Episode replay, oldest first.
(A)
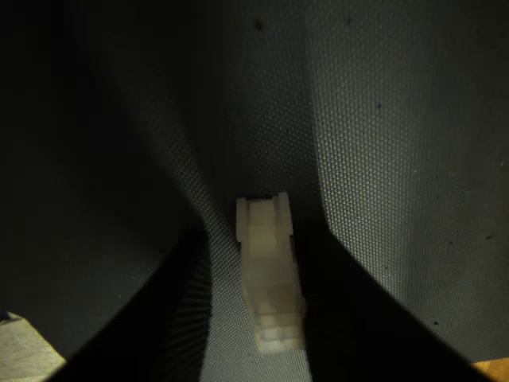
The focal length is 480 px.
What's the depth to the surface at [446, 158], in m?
0.126 meters
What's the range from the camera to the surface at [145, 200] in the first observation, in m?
0.125 meters
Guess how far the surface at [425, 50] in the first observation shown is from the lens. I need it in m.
0.108 meters
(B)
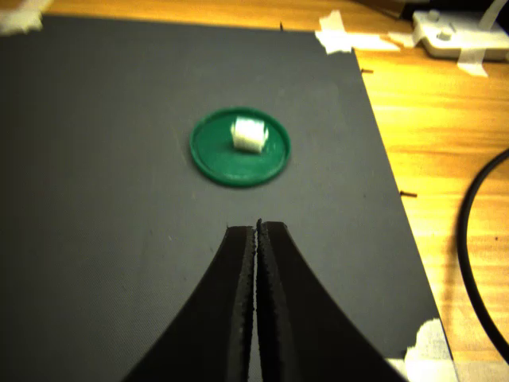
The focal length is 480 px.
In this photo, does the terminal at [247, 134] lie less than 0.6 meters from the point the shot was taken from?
yes
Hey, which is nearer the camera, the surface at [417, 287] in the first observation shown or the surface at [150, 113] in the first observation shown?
the surface at [150, 113] in the first observation shown
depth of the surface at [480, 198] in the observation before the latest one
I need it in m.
0.136 meters
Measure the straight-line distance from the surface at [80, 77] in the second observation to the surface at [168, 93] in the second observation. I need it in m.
0.085 meters
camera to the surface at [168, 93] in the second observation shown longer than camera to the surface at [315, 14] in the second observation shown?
no
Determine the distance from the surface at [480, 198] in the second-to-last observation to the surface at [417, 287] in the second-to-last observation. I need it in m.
0.036 meters
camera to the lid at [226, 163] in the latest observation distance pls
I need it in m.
0.400 meters
